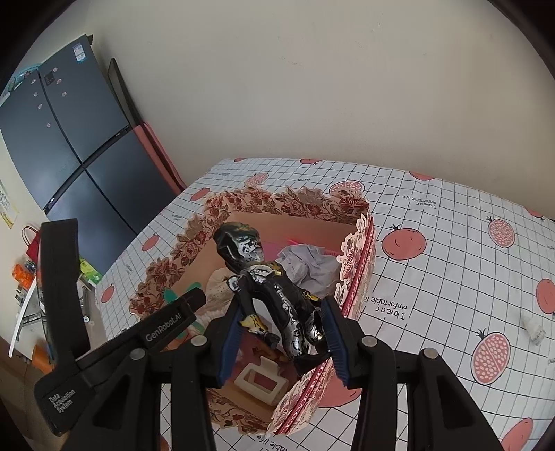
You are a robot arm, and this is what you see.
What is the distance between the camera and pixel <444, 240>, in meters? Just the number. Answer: 0.256
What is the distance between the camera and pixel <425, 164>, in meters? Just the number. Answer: 0.391
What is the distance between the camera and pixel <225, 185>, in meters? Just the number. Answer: 0.604
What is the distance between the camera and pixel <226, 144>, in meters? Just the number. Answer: 0.818
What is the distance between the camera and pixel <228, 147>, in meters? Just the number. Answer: 0.823
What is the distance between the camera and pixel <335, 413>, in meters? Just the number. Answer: 0.170
